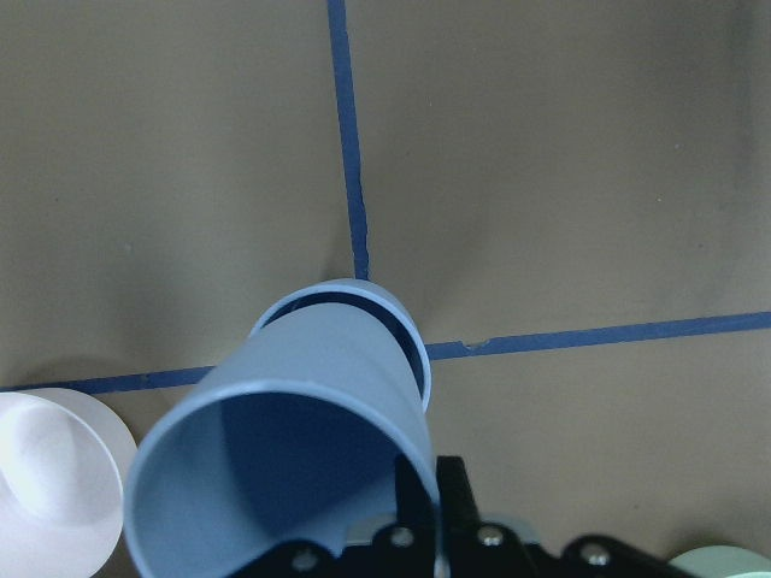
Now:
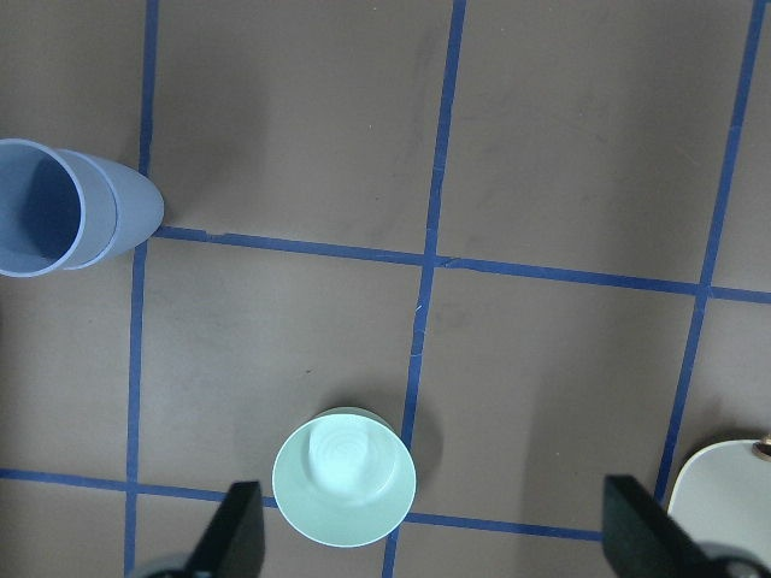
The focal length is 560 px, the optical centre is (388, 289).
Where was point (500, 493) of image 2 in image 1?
out of view
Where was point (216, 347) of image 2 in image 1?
[499, 499]
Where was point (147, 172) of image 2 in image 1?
[368, 275]
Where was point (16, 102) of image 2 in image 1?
[170, 219]
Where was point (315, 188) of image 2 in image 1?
[610, 249]
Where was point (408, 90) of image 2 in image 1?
[727, 82]
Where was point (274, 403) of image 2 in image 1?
hidden
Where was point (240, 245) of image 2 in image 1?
[513, 350]
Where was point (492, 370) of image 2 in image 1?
out of view
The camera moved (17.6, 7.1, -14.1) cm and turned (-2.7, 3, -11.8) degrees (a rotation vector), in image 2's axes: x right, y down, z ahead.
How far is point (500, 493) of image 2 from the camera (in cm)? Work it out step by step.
Same point in image 1: out of view, so can't triangulate
Depth: about 51.5 cm
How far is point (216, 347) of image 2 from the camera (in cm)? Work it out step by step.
Same point in image 1: (499, 499)
Lens distortion: small
Without the rotation = (499, 499) rotated by (2.7, -3, 11.8) degrees = (426, 483)
Disparity in x = 426 - 216 = 210 px
Pixels from centre = 426 - 388 = 38 px
Depth = (focal length * move right - pixels from centre * move ahead) / disparity = (560 * 17.6 - 38 * (-14.1)) / 210 = (9856 - (-535.8)) / 210 = 10391.8 / 210 = 49.5 cm
